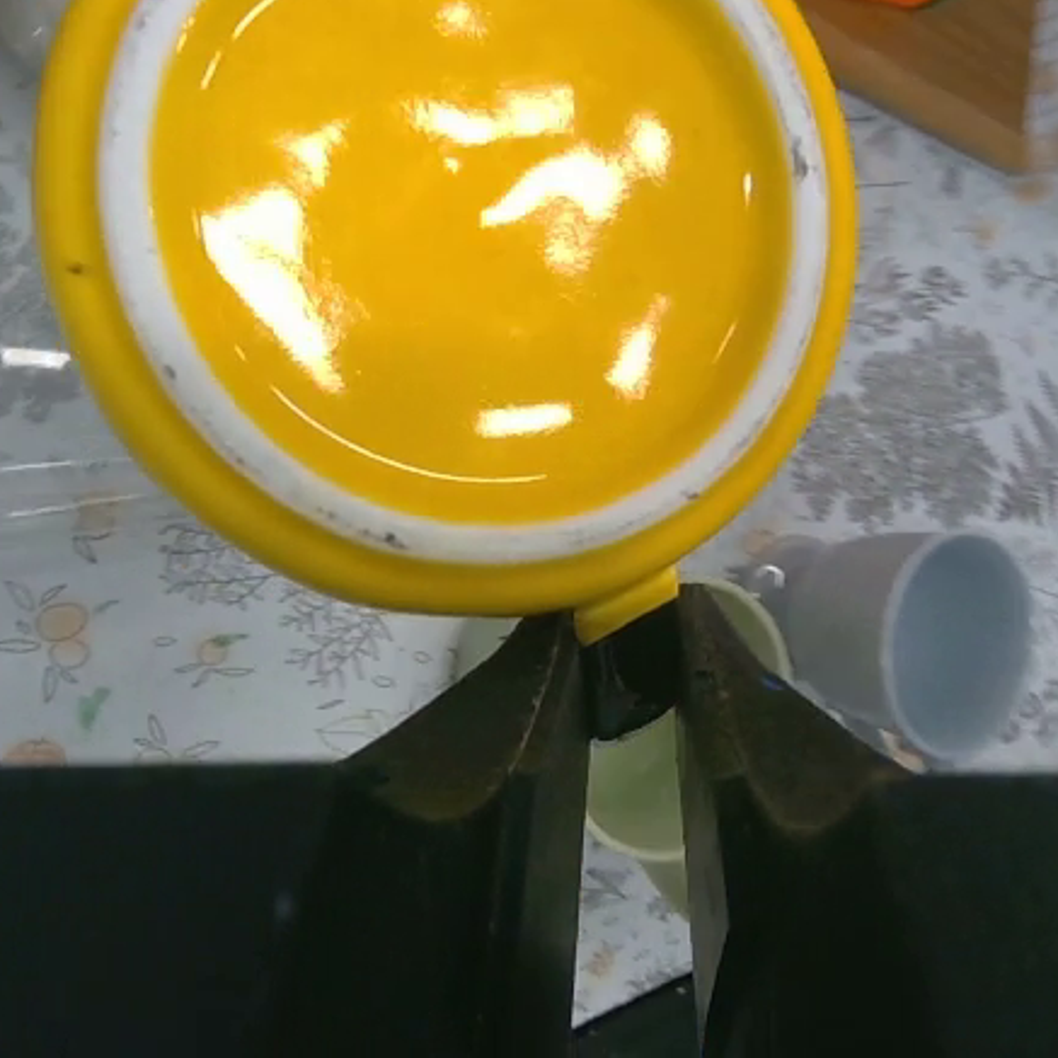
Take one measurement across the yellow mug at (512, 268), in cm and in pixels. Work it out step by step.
Physical size ≈ 7.4 cm
Endpoints: (47, 268), (853, 268)
Size in the image = 853 − 47 = 806 px
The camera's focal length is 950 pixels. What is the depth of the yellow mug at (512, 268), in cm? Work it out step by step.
Depth = focal length × physical size / size in the image = 950 × 7.4 / 806 = 8.7 cm
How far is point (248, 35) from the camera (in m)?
0.083
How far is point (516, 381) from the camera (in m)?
0.090
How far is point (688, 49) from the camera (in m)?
0.093
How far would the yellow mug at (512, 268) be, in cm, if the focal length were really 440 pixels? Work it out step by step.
Depth = focal length × physical size / size in the image = 440 × 7.4 / 806 = 4.0 cm
